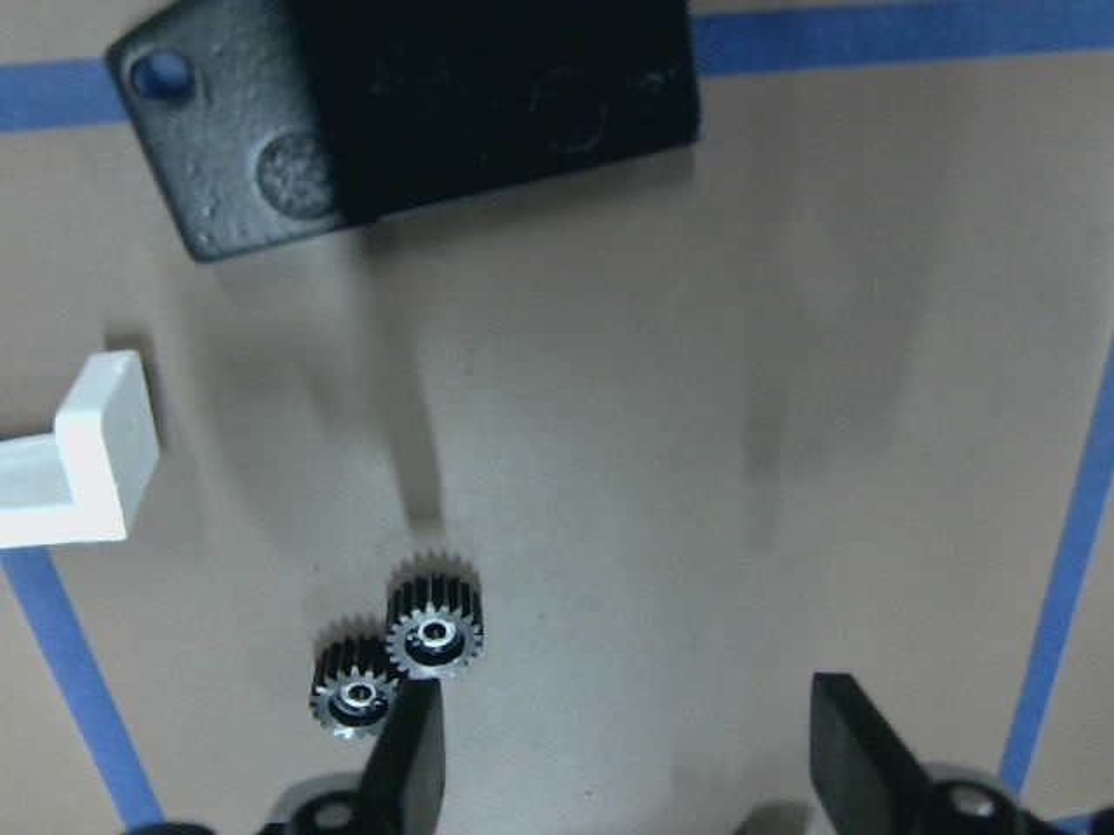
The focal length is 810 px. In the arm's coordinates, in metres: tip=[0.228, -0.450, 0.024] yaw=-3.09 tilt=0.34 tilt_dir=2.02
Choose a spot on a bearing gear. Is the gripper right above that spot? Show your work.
Bearing gear: pixel (436, 616)
Spot straight below the gripper: (594, 602)
Error right in the picture ≈ -0.037 m
Error up in the picture ≈ 0.007 m
Picture right, in the arm's axes = (cos(yaw), sin(yaw)) = (cos(-3.09), sin(-3.09)) = (-0.999, -0.052)
Picture up, in the arm's axes = (-sin(yaw), cos(yaw)) = (0.052, -0.999)
Move = error right × picture right + error up × picture up = -0.037 × (-0.999, -0.052) + 0.007 × (0.052, -0.999) = (0.037, -0.005) m
Goal = tip + move = (0.228, -0.450) + (0.037, -0.005) = (0.265, -0.455) m
Length of the move = √(0.037² + (-0.005)²) = 0.037 m
Lined up (within 0.02 m)? 0.037 ≥ 0.02, so no
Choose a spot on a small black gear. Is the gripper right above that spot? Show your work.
Small black gear: pixel (354, 679)
Spot straight below the gripper: (594, 602)
Error right in the picture ≈ -0.056 m
Error up in the picture ≈ -0.007 m
Picture right, in the arm's axes = (cos(yaw), sin(yaw)) = (cos(-3.09), sin(-3.09)) = (-0.999, -0.052)
Picture up, in the arm's axes = (-sin(yaw), cos(yaw)) = (0.052, -0.999)
Move = error right × picture right + error up × picture up = -0.056 × (-0.999, -0.052) + (-0.007) × (0.052, -0.999) = (0.056, 0.010) m
Goal = tip + move = (0.228, -0.450) + (0.056, 0.010) = (0.284, -0.440) m
Length of the move = √(0.056² + 0.010²) = 0.057 m
Lined up (within 0.02 m)? 0.057 ≥ 0.02, so no
